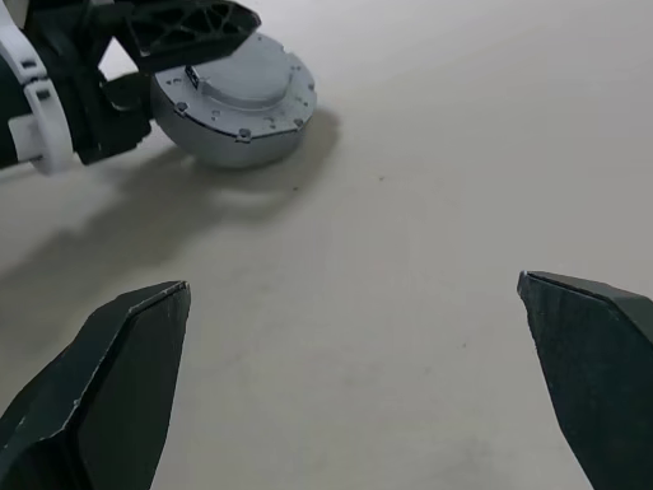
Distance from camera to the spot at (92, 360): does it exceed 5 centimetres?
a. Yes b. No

a

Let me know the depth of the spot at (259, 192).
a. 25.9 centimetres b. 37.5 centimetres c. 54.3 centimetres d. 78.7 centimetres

a

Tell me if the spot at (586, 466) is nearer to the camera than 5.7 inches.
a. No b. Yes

b

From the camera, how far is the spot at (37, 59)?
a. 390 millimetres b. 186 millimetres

b

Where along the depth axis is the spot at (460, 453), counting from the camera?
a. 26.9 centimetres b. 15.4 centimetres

b

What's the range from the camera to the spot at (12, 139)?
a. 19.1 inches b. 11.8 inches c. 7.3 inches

c

